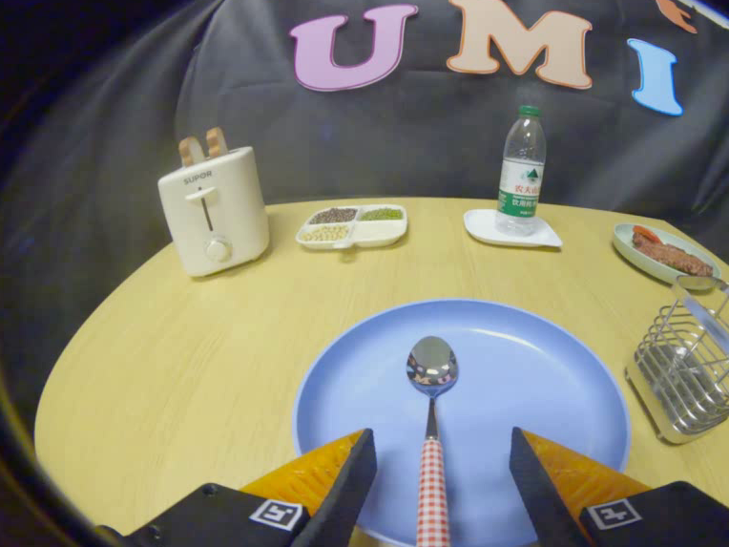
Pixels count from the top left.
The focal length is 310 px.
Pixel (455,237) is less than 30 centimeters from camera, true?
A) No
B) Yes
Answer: A
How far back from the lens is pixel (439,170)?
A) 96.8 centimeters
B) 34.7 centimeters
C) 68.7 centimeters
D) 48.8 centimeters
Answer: C
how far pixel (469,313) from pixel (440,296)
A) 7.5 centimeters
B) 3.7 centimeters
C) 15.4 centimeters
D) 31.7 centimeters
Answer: A
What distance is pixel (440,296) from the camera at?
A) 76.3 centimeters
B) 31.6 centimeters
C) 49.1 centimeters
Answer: B
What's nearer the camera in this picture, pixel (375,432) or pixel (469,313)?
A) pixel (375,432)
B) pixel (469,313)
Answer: A
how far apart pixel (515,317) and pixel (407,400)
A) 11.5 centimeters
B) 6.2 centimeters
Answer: A
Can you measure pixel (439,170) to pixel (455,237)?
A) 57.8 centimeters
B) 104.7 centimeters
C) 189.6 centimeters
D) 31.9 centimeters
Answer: D
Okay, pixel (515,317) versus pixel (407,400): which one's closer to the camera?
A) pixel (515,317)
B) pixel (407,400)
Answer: B
